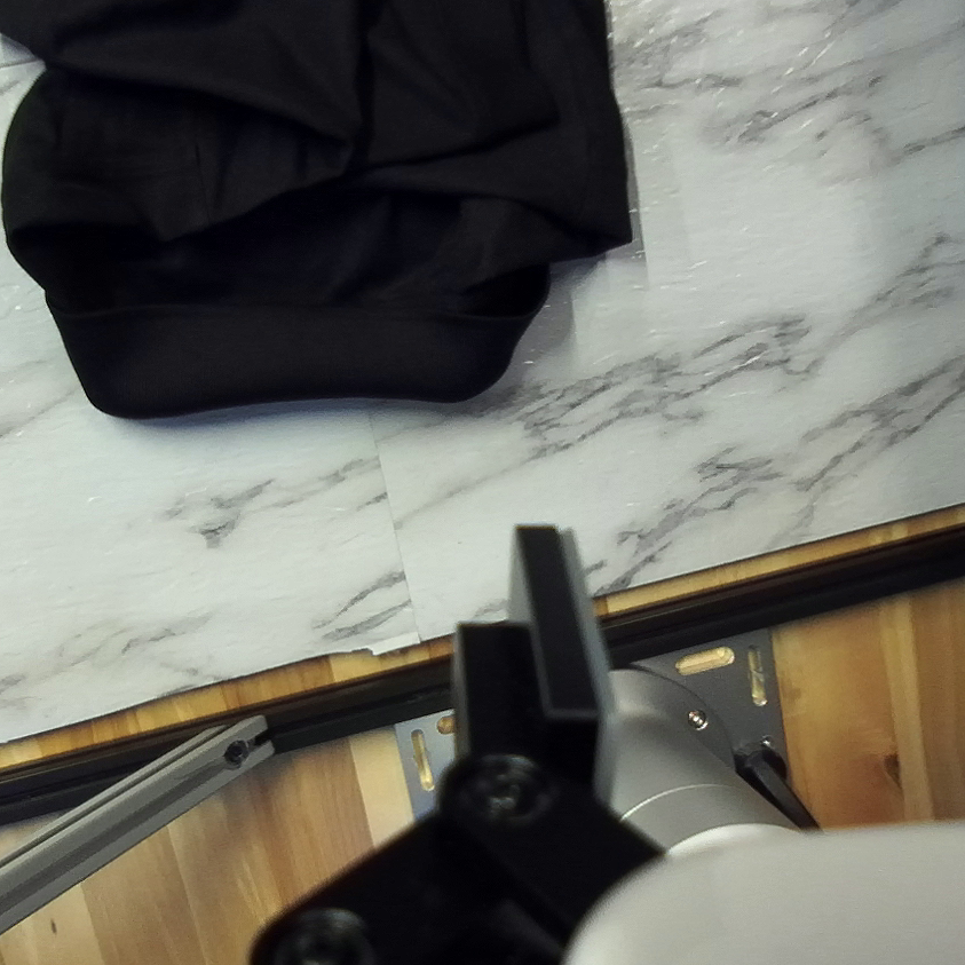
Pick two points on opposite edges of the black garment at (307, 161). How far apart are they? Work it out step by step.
Physical size ≈ 25.1 cm
Edge pixels: (4, 178), (622, 144)
Size in the image = √((622 − 4)² + (178 − 144)²) = 619 px
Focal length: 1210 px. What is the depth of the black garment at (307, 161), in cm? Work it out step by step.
Depth = focal length × physical size / size in the image = 1210 × 25.1 / 619 = 49.1 cm
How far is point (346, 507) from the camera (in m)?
0.54
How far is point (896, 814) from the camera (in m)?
0.62
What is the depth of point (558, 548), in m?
0.13
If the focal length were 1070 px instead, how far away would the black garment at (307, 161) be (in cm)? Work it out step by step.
Depth = focal length × physical size / size in the image = 1070 × 25.1 / 619 = 43.4 cm
